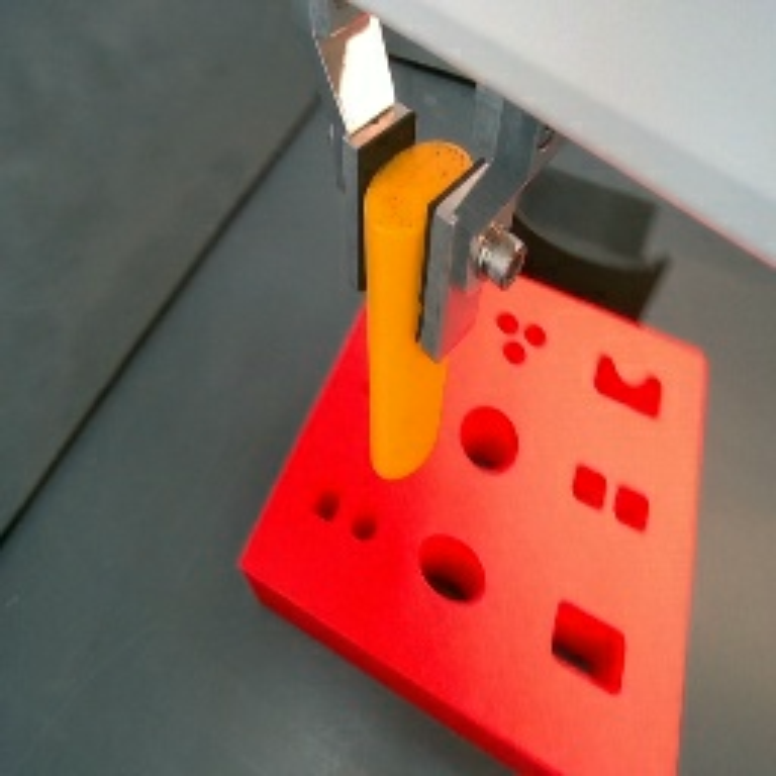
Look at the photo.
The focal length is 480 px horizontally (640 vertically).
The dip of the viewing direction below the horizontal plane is 55 degrees.
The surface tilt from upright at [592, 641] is 12 degrees.
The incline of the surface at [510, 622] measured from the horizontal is 0 degrees.
